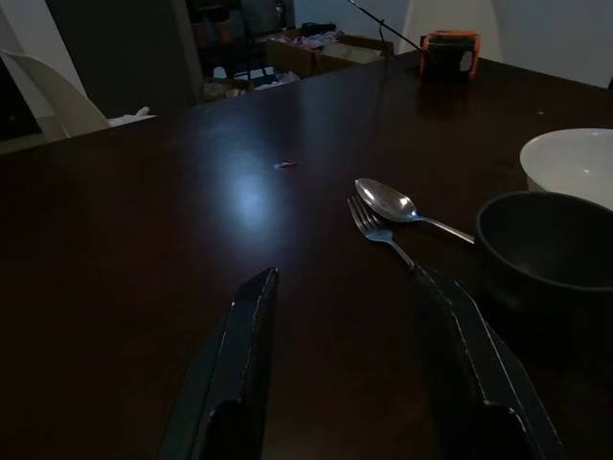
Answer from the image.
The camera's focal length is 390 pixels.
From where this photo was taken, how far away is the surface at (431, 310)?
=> Approximately 9 centimeters.
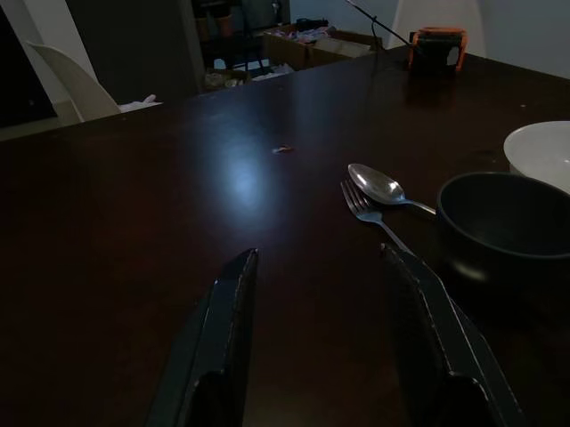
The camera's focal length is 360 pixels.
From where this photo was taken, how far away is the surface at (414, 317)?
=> Approximately 8 centimeters.
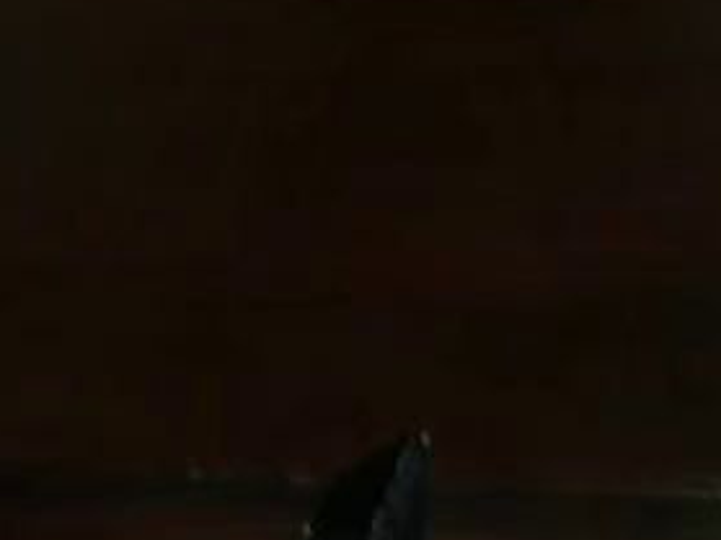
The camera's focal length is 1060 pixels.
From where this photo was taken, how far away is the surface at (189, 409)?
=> Approximately 21 centimeters.
